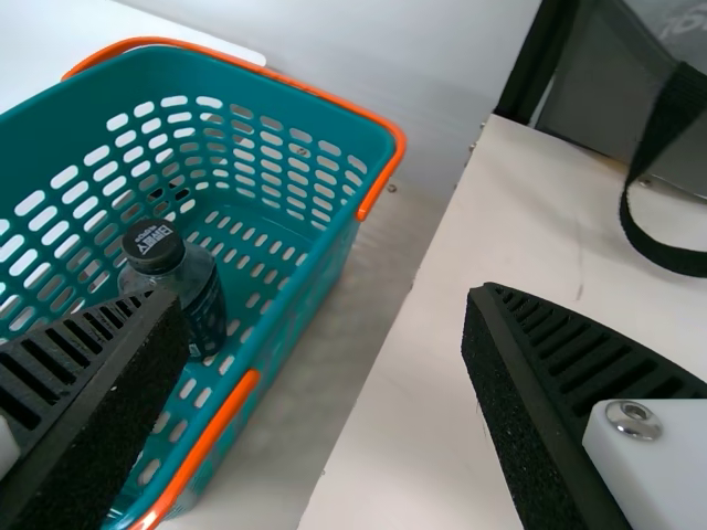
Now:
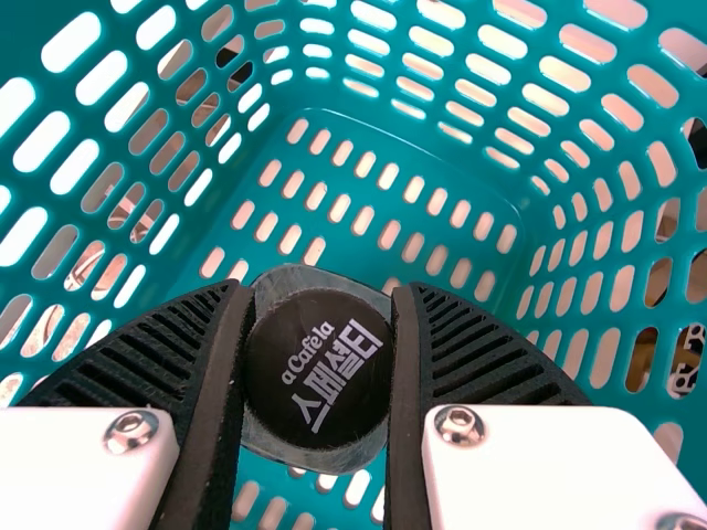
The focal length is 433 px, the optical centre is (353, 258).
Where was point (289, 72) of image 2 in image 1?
[206, 183]
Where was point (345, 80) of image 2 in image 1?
[237, 188]
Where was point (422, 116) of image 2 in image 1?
[278, 206]
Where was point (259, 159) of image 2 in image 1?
[186, 229]
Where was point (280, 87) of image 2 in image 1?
[201, 191]
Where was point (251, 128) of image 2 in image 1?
[182, 211]
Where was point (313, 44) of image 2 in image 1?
[217, 169]
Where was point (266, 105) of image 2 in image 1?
[193, 200]
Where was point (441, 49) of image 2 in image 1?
[276, 169]
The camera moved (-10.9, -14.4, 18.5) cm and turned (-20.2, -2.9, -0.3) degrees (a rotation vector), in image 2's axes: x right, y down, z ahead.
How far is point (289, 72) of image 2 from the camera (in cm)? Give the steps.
In image 1: (206, 183)
Lens distortion: small
With the camera's turn undone = (206, 183) rotated by (20.2, 2.9, 0.3) degrees = (213, 10)
Disparity in x = 213 − 289 = -76 px
Pixels from centre = 213 − 353 = -140 px
Depth = (focal length × move right − pixels from centre × move ahead) ÷ disparity = (433 × (-10.9) − (-140) × 18.5) ÷ (-76) = (-4719.7 − (-2590)) ÷ (-76) = -2129.7 ÷ (-76) = 28.0 cm
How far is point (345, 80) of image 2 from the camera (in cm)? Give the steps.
In image 1: (237, 188)
Lens distortion: small
With the camera's turn undone = (237, 188) rotated by (20.2, 2.9, 0.3) degrees = (248, 16)
Disparity in x = 248 − 345 = -97 px
Pixels from centre = 248 − 353 = -105 px
Depth = (focal length × move right − pixels from centre × move ahead) ÷ disparity = (433 × (-10.9) − (-105) × 18.5) ÷ (-97) = (-4719.7 − (-1942.5)) ÷ (-97) = -2777.2 ÷ (-97) = 28.6 cm
